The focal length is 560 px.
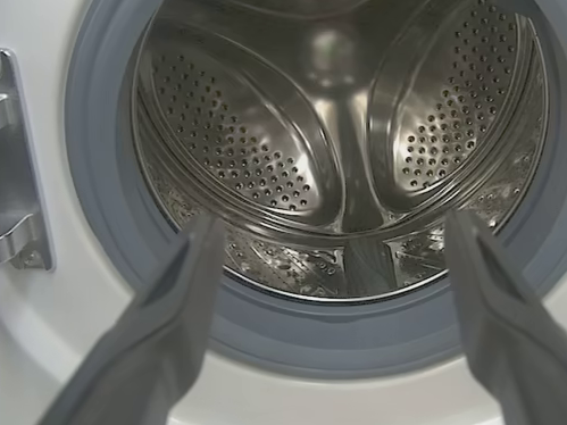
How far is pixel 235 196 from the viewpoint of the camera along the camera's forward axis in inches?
29.00

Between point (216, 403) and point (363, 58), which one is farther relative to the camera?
point (363, 58)

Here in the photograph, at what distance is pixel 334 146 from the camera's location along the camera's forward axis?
0.71 m

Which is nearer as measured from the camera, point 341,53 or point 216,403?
point 216,403

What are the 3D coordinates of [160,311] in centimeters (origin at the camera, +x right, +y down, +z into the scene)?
(-1.8, 1.5, 8.7)

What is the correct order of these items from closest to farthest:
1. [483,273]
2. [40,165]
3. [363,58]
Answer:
[483,273] < [40,165] < [363,58]

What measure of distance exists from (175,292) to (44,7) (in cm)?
27.7

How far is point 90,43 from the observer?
0.31 metres

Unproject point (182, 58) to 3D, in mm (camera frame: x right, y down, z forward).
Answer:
(-122, -188, 682)

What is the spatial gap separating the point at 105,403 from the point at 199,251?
31 mm

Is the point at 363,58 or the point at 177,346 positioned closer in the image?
the point at 177,346

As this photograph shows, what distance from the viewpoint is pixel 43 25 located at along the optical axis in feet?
1.03

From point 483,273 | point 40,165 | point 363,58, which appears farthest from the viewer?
point 363,58

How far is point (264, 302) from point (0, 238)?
0.20 metres

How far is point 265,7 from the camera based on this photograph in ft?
2.09

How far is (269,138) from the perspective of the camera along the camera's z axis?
0.72m

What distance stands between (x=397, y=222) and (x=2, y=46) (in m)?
0.53

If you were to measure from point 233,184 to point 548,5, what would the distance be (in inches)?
19.72

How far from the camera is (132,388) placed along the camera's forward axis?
7.7cm

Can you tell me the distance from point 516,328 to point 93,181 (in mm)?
316

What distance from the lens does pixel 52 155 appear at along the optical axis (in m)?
0.35

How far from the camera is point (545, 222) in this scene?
0.36 meters

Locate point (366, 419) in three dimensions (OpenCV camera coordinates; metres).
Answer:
(0.065, 0.160, 0.431)
